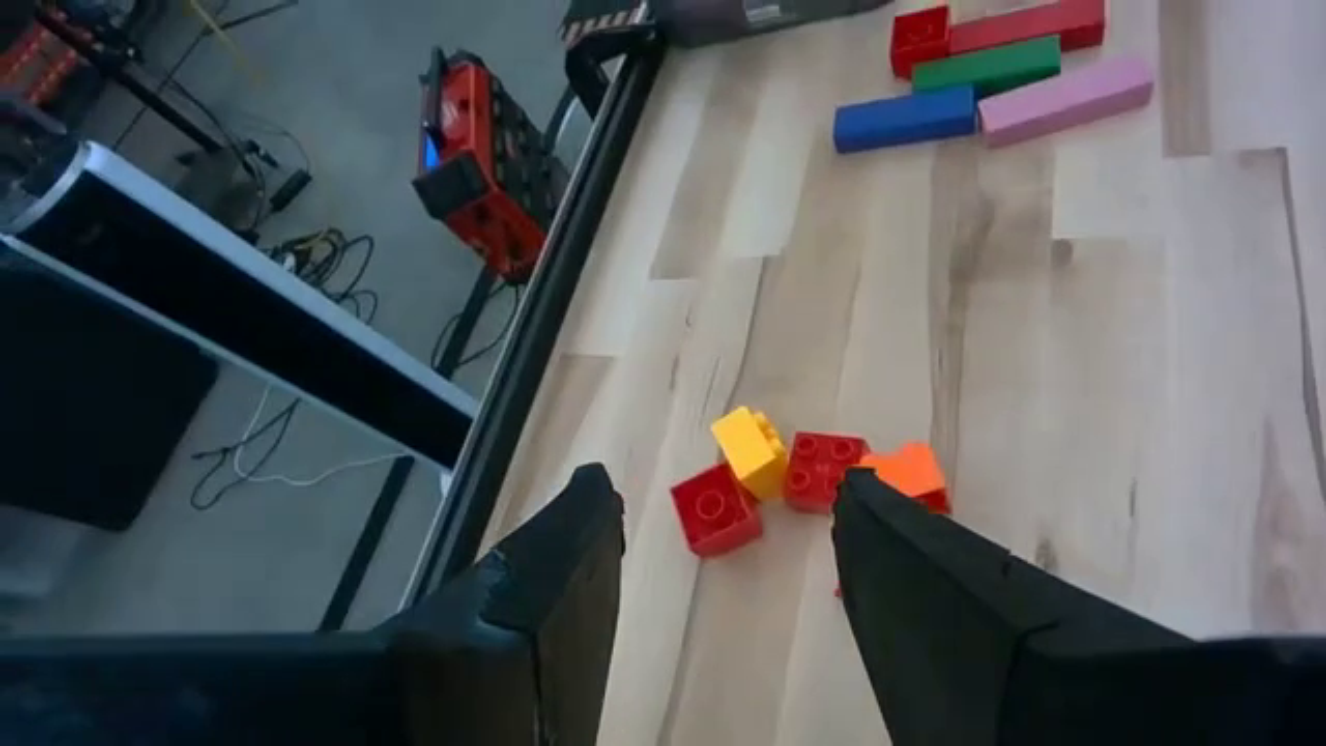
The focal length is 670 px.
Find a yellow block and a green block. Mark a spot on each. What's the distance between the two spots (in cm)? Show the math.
Yellow block: pixel (742, 432), depth ≈ 30.3 cm
Green block: pixel (1001, 69), depth ≈ 35.7 cm
Gap across the image ≈ 23.9 cm
Depth gap = 35.7 - 30.3 = 5.4 cm
Straight-line distance = sqrt(gap across the image^2 + depth gap^2) = sqrt(23.9^2 + 5.4^2) = 24.5 cm
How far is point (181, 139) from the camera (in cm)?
308.1
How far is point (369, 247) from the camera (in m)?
2.207
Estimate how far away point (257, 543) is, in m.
1.769
